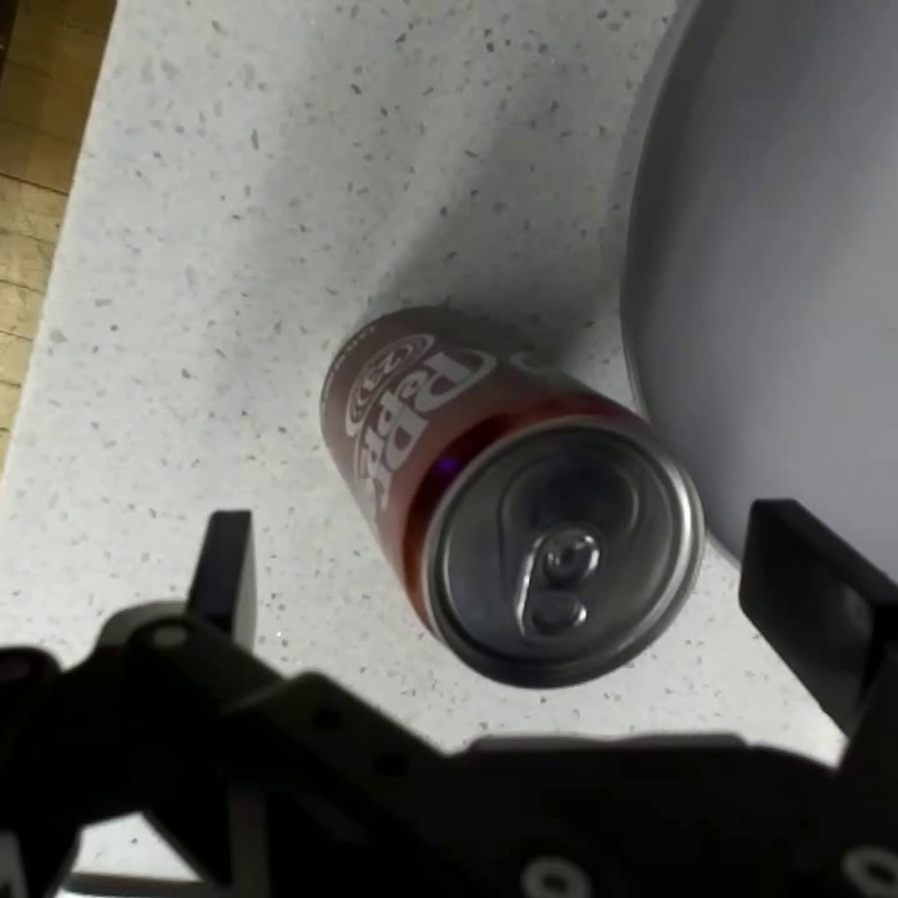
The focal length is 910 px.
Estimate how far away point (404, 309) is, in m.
0.25
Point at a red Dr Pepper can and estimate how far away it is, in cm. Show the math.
Pixel: (528, 500)
Edges: (397, 573), (611, 401)
Size in pixels = √((611 - 397)² + (573 - 401)²) = 275 px
Physical size ≈ 4.9 cm
Depth = focal length × physical size / size in pixels = 910 × 4.9 / 275 = 16.2 cm
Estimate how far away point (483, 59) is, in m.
0.24
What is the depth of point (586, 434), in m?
0.16
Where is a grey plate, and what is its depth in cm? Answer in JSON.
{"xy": [872, 257], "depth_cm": 27.0}
